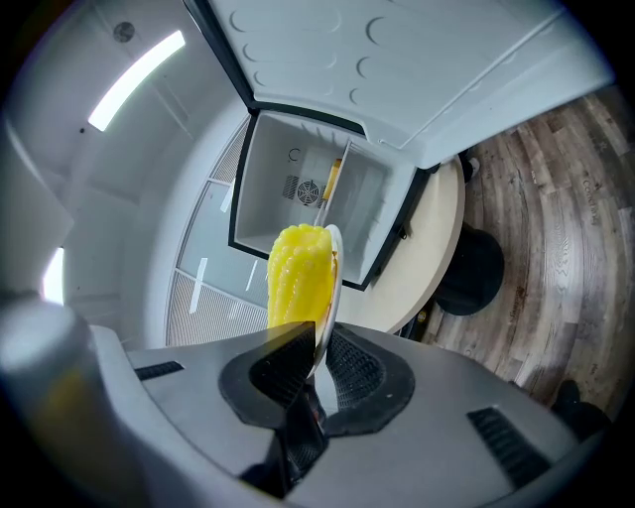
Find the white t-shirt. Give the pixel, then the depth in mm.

not visible

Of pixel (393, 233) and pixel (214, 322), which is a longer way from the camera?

pixel (214, 322)

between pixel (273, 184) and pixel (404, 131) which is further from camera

pixel (273, 184)

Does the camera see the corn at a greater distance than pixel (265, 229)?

no

